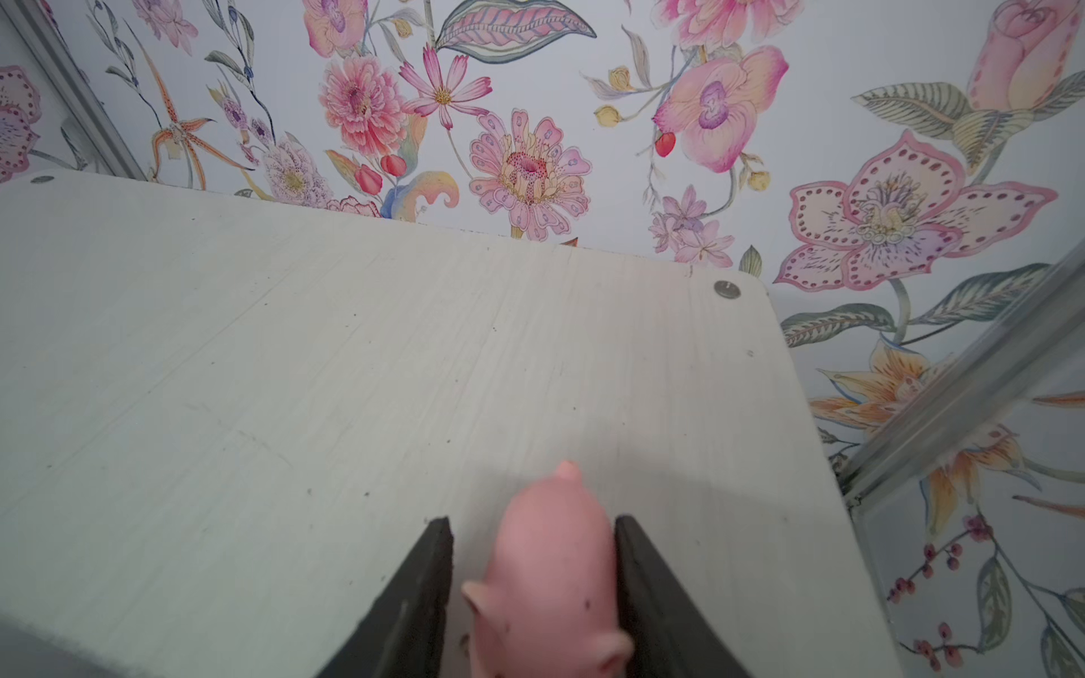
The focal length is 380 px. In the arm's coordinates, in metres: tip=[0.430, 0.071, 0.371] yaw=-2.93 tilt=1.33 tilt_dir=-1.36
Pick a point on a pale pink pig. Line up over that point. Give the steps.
Pale pink pig: pixel (552, 564)
Going straight down, the gripper lands at: (524, 537)
Gap right in the picture ≈ 0.005 m
Gap up in the picture ≈ -0.011 m
Picture right, in the arm's axes = (cos(yaw), sin(yaw)) = (cos(-2.93), sin(-2.93)) = (-0.978, -0.210)
Picture up, in the arm's axes = (-sin(yaw), cos(yaw)) = (0.210, -0.978)
Move = gap right × picture right + gap up × picture up = 0.005 × (-0.978, -0.210) + (-0.011) × (0.210, -0.978) = (-0.007, 0.010) m
Goal = tip + move = (0.430, 0.071) + (-0.007, 0.010) = (0.423, 0.081) m
Length of the move = √((-0.007)² + 0.010²) = 0.012 m
Lined up before moving (within 0.02 m)? 0.012 < 0.02, so yes
